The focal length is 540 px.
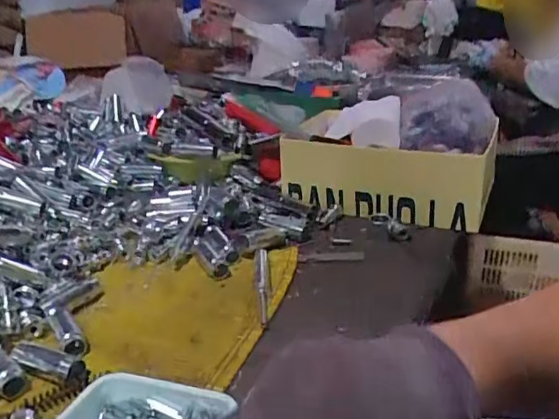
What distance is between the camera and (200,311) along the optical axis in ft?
1.912

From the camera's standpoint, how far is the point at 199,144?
87.0cm

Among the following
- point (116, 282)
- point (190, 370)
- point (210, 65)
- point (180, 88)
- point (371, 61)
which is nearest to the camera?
point (190, 370)

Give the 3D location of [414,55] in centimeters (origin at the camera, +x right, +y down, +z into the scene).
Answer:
(63.9, -72.9, 256.9)

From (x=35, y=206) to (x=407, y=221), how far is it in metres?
0.494

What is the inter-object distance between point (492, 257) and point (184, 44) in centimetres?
132.0

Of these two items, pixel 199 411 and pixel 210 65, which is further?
pixel 210 65

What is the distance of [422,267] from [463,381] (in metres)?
0.444

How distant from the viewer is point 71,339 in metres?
0.511

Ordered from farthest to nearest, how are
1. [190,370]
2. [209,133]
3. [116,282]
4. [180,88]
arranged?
[180,88] → [209,133] → [116,282] → [190,370]

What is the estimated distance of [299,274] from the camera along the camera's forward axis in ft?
2.108

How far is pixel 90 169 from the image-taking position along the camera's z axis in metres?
0.902

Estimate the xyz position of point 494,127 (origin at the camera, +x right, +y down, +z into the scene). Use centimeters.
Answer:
(33.9, -12.9, 85.4)

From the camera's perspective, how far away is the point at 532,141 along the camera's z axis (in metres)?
1.564

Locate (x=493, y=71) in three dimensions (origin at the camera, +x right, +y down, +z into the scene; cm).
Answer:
(77.6, -50.2, 196.6)

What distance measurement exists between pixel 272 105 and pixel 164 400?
27.56 inches

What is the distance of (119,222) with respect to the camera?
2.480ft

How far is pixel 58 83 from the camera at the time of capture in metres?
1.279

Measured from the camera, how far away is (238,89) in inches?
42.85

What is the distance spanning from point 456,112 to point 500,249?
2.545 ft

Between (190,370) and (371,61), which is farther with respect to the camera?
(371,61)

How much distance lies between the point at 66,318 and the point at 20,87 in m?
0.674

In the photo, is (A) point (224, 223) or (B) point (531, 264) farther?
(B) point (531, 264)
